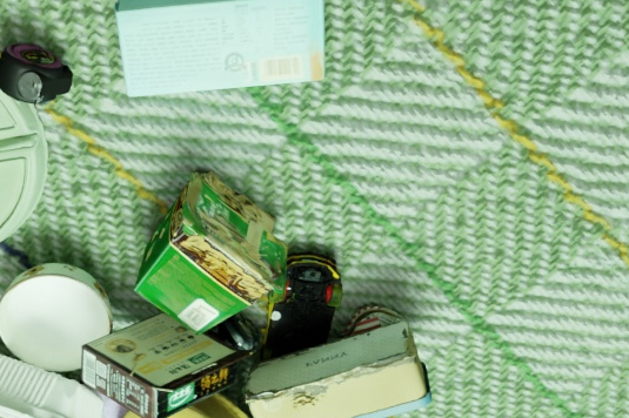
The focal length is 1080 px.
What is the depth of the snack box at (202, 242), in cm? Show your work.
Opposite edges: (164, 216), (281, 298)
True span ~ 13.3 cm
Span in the image = sqrt((281 - 164)**2 + (298 - 216)**2) = 143 px
Depth = focal length * true span / span in the image = 1080 * 13.3 / 143 = 100.4 cm
